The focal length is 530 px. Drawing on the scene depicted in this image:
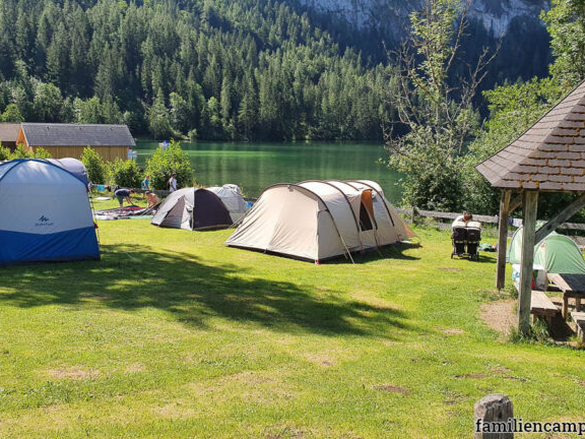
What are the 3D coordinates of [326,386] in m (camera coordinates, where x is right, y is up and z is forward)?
(0.39, -1.92, 6.12)

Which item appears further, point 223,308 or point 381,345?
point 223,308

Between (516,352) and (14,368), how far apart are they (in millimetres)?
6728

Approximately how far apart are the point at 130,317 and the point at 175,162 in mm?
20933

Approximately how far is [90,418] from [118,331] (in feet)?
9.28

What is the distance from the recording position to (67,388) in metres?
5.75

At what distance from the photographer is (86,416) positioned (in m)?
5.14

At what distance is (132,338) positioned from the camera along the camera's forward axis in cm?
756

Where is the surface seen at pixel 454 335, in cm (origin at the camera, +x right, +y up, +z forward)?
(261, -188, 861)

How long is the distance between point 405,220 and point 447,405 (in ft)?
52.1

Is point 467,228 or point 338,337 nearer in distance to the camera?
point 338,337

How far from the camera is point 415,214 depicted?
21.1m

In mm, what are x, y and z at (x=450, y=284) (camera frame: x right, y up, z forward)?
(3615, -1477, 12208)

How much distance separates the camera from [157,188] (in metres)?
28.7

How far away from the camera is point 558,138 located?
8.05 meters

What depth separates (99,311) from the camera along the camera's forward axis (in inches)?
353

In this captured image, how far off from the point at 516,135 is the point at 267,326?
16142 mm

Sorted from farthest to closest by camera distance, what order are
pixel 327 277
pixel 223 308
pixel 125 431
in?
pixel 327 277 → pixel 223 308 → pixel 125 431

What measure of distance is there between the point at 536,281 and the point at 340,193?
20.3 ft

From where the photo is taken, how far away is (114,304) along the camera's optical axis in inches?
377

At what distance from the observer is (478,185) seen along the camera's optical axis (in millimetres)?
21371

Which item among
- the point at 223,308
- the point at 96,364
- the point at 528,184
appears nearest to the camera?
the point at 96,364

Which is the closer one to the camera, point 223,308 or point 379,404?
point 379,404
